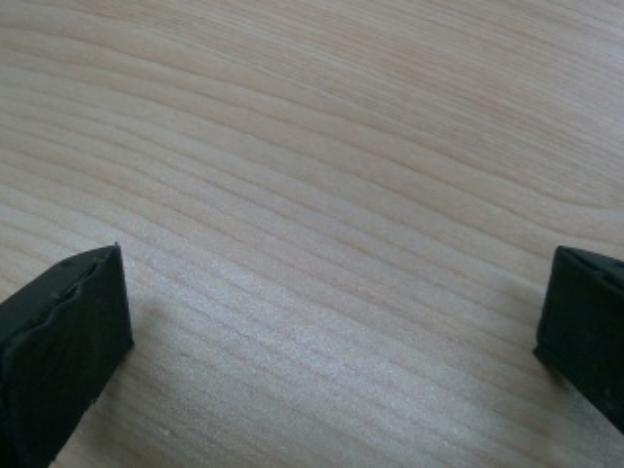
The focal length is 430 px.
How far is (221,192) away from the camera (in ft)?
0.38

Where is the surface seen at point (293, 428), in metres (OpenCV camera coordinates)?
(-0.004, 0.041, 0.090)

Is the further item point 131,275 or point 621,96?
point 621,96

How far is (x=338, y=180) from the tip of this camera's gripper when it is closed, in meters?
0.02

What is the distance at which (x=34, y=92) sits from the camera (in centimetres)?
12.8

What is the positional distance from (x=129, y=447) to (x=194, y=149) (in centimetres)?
7.7

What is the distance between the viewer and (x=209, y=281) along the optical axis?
0.10m

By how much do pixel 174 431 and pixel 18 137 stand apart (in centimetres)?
9.6

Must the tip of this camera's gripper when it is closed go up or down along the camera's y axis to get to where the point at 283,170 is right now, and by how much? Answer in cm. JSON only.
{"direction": "up", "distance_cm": 2.4}

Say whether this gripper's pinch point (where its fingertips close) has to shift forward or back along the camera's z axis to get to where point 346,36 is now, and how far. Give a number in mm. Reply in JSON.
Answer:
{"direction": "forward", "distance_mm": 29}

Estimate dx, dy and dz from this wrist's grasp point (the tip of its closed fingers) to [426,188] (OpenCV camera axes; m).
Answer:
(0.026, -0.019, 0.003)

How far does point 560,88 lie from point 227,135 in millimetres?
103

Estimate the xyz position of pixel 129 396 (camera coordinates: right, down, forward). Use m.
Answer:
(-0.040, 0.036, 0.092)

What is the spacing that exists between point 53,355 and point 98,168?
6.9cm

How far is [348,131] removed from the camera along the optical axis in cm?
12.4

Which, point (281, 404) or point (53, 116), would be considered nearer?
point (281, 404)

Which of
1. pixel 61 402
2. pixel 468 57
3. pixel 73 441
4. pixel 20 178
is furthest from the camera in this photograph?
pixel 468 57

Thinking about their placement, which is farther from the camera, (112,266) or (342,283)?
(342,283)

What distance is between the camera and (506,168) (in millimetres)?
119

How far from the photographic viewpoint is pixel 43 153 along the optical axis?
4.66 inches

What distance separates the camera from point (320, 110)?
0.13 m

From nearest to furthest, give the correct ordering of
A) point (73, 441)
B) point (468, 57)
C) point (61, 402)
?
point (61, 402) → point (73, 441) → point (468, 57)

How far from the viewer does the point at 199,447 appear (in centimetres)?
8.8

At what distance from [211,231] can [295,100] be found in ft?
0.16

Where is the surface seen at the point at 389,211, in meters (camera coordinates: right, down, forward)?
(0.020, -0.006, 0.113)

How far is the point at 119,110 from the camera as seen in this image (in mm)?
126

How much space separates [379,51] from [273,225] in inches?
2.81
